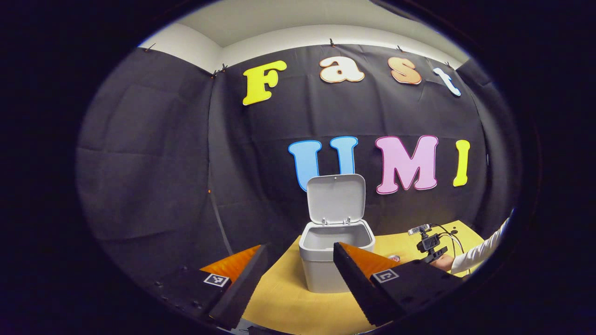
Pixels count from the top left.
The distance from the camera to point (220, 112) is 746 millimeters.
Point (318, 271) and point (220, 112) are 995 millimeters apart.
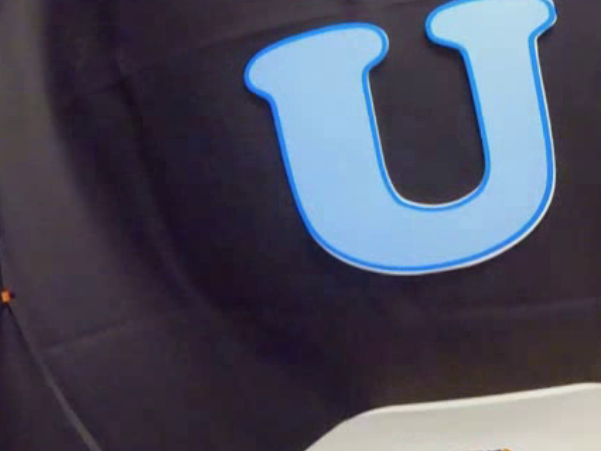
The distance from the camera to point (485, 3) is 369 millimeters.
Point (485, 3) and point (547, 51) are 84 millimeters apart.
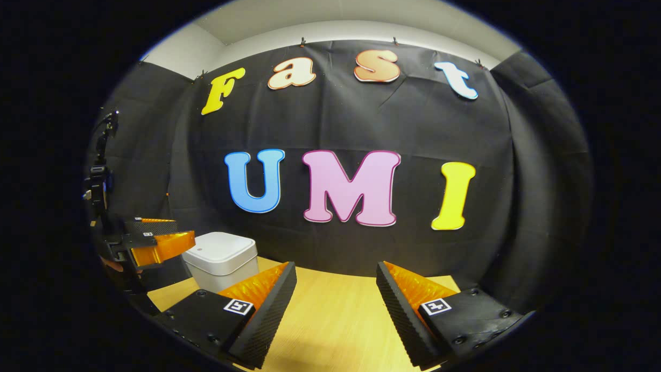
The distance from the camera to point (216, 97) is 744 millimeters.
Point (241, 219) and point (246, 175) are 270 millimeters apart.
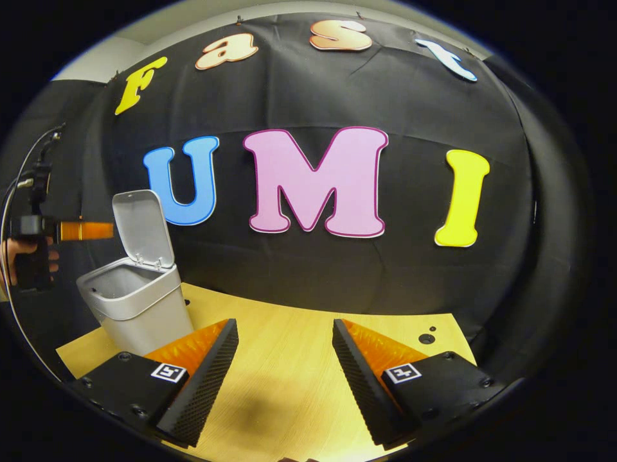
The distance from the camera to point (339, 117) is 416 millimeters.
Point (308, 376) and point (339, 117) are 701 millimeters apart.
